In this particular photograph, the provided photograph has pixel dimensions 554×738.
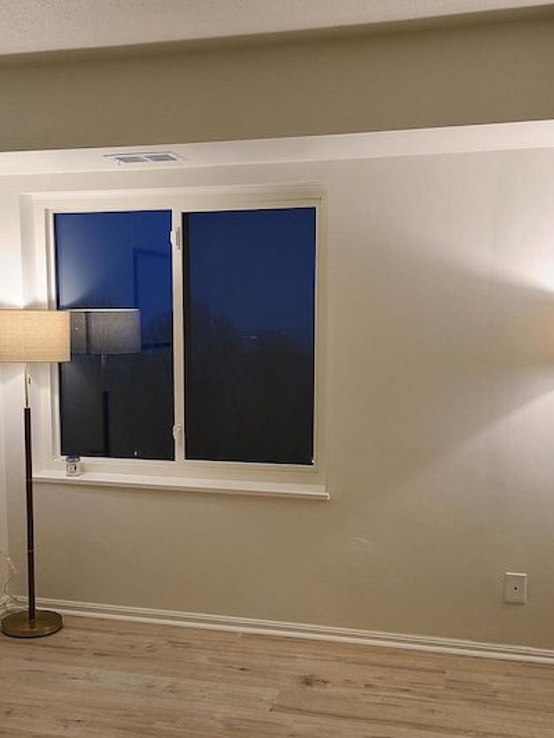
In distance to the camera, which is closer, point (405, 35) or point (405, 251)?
point (405, 35)

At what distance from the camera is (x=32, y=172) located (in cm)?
400

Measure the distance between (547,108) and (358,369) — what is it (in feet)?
4.32

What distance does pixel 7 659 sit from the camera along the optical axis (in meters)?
3.55

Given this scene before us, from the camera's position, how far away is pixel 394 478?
3.74 metres

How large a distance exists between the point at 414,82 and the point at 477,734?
7.82 feet

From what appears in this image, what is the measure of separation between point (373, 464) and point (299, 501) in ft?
1.26

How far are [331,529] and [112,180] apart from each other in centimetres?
194

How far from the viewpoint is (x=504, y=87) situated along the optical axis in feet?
9.95

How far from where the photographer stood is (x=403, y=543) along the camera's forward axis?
147 inches

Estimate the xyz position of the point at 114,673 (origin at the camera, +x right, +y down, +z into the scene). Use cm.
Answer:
(-69, 129, 342)

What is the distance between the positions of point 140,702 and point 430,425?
5.55 ft

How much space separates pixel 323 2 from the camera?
9.20ft

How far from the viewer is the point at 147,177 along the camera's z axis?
3918 millimetres

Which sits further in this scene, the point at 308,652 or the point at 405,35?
the point at 308,652

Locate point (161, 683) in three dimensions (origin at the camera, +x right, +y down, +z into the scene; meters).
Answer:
(-0.48, 1.30, 3.33)

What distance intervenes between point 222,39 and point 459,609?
257 cm

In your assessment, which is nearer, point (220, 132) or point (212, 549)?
point (220, 132)

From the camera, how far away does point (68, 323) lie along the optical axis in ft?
12.6

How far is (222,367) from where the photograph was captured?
13.3ft

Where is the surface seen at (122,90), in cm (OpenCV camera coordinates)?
(-62, -112, 339)
